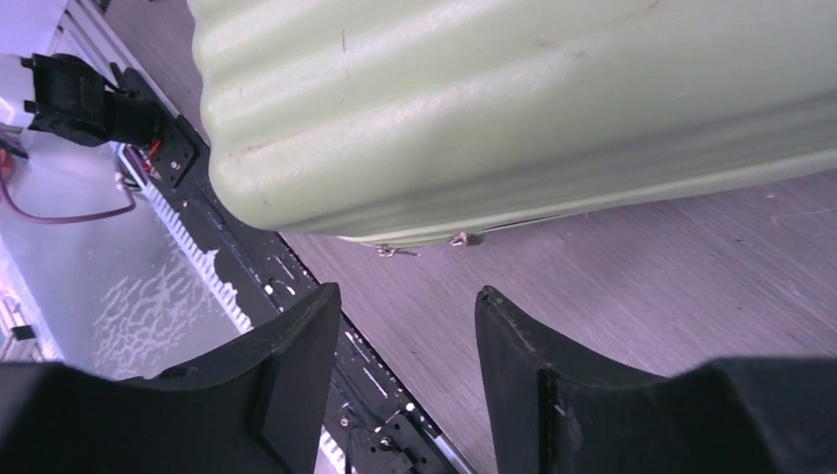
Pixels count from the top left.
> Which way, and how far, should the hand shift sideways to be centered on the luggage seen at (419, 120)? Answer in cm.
0.5 centimeters right
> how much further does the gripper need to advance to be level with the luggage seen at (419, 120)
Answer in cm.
4.6 centimeters
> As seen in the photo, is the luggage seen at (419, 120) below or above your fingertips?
above
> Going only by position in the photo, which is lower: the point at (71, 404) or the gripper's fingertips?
the point at (71, 404)
